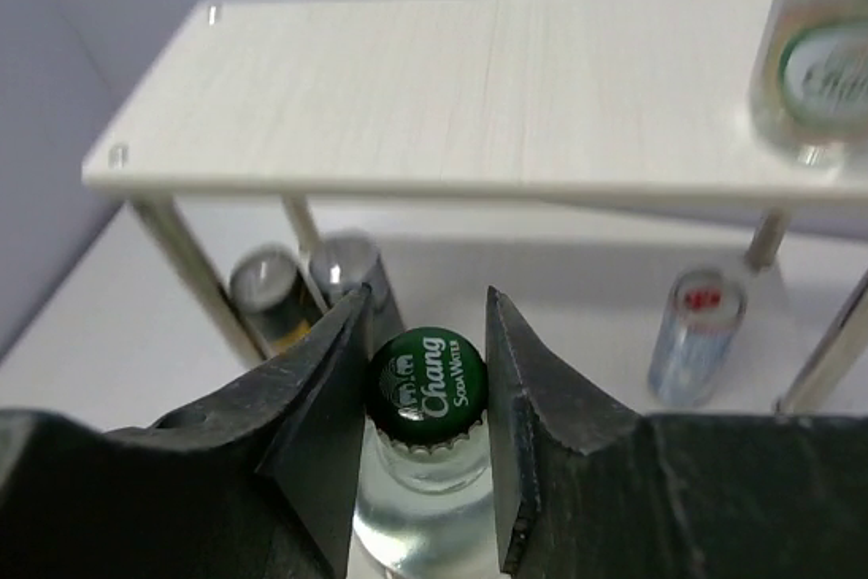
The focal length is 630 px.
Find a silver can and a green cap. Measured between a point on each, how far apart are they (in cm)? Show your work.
Silver can: pixel (703, 311), depth ≈ 43.1 cm
Green cap: pixel (426, 394), depth ≈ 11.7 cm
Gap across the image ≈ 18.2 cm
Depth gap = 43.1 - 11.7 = 31.4 cm
Straight-line distance = √(gap across the image² + depth gap²) = √(18.2² + 31.4²) = 36.3 cm
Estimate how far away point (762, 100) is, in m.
0.305
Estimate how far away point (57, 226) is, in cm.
77.3
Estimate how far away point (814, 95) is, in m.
0.279
